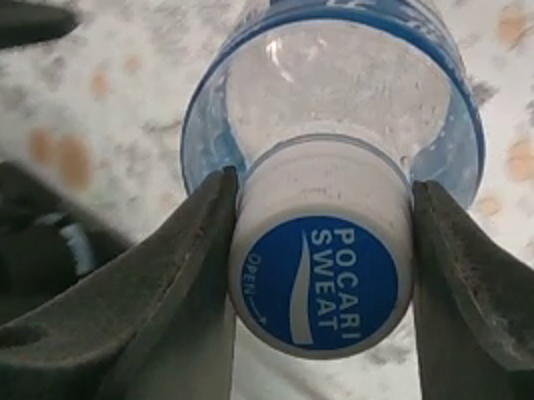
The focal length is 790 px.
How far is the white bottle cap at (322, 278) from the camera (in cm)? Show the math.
Real span ≈ 3.6 cm
Endpoints: (322, 137), (322, 359)
Span in the image = 359 - 137 = 222 px
Depth = focal length × real span / span in the image = 790 × 3.6 / 222 = 12.8 cm
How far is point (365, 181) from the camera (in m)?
0.126
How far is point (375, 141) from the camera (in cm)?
13.8
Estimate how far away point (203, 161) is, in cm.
16.8
